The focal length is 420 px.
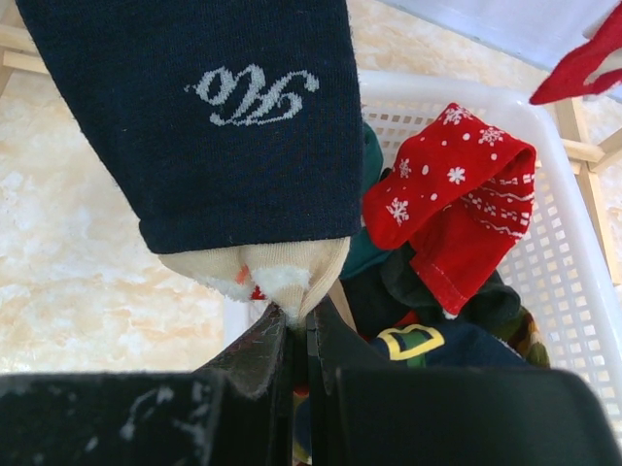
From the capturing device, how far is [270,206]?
11.3 centimetres

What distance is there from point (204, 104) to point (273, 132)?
19mm

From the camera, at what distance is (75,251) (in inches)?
13.16

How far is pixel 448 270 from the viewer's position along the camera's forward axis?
296 mm

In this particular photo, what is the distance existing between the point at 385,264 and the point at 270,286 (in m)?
0.23

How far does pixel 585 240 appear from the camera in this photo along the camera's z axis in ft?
0.99

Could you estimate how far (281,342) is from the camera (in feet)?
0.30

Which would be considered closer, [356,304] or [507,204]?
[507,204]

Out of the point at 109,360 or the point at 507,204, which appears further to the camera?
the point at 109,360

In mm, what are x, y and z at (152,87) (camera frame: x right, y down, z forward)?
(-41, -38, 110)

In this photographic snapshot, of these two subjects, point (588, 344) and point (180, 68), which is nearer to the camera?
point (180, 68)

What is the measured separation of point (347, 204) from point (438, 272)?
20.7 cm

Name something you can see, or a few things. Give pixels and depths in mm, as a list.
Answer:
- red snowflake sock (454, 193): 263 mm
- dark navy sock (224, 126): 110 mm

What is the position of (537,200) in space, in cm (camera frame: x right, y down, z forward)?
(18.5, -2.7, 33.8)

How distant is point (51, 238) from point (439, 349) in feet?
1.01

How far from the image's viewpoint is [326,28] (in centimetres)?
10.5

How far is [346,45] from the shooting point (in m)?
0.11

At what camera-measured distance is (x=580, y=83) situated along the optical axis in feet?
0.73
